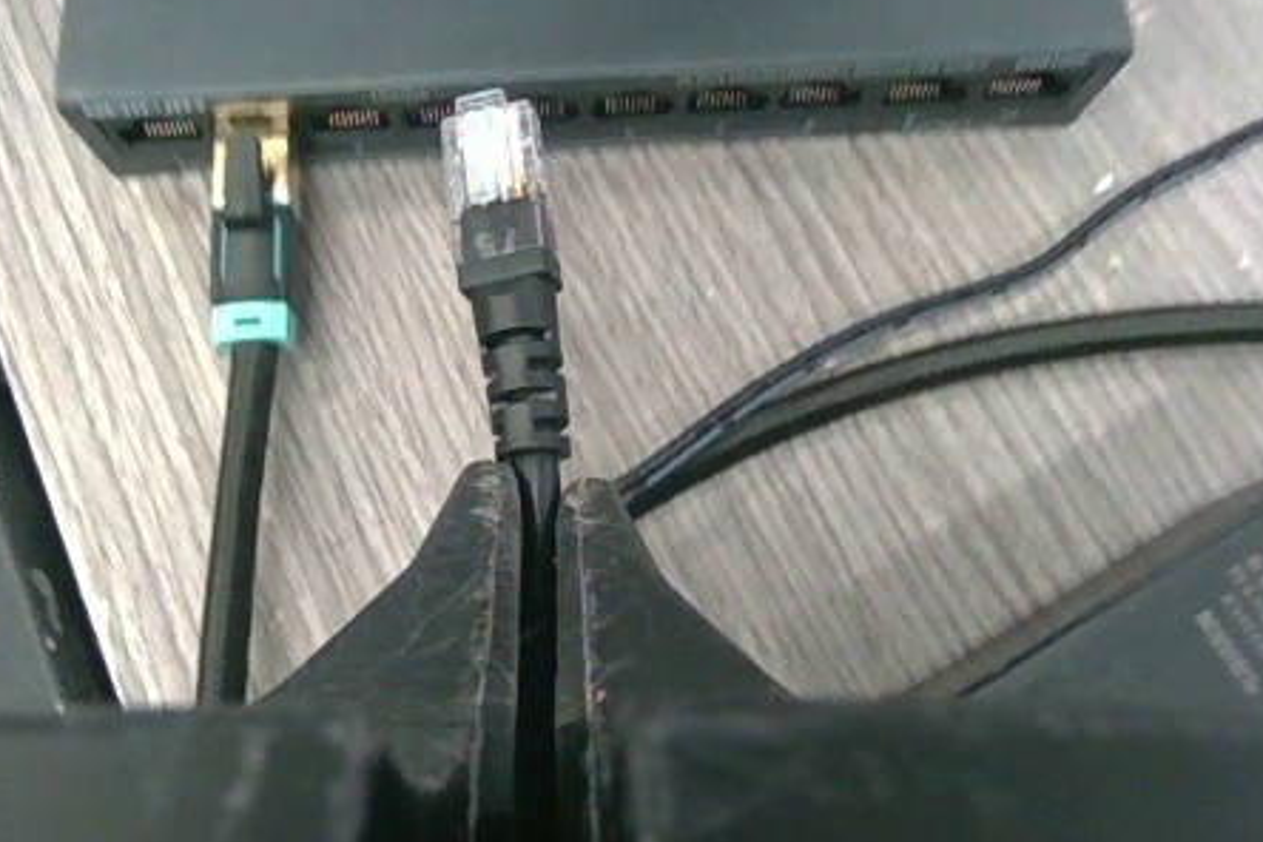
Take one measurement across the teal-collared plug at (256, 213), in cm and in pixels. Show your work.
Actual span ≈ 3.5 cm
Opposite edges: (256, 103), (256, 342)
Span in the image = 342 − 103 = 239 px
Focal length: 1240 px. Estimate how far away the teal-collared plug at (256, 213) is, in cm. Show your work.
Distance from the camera = focal length × actual span ÷ span in the image = 1240 × 3.5 ÷ 239 = 18.2 cm
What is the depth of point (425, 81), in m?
0.178
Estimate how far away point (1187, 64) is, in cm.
20.5
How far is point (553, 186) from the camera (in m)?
0.199
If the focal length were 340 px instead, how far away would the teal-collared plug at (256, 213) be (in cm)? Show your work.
Distance from the camera = focal length × actual span ÷ span in the image = 340 × 3.5 ÷ 239 = 5.0 cm
